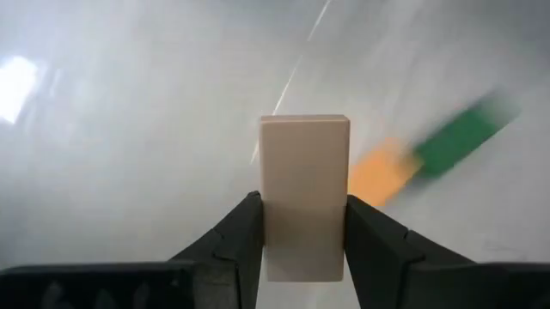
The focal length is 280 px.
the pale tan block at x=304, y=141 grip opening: 0.028 meters
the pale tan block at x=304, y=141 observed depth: 0.093 meters
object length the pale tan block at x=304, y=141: 0.060 meters
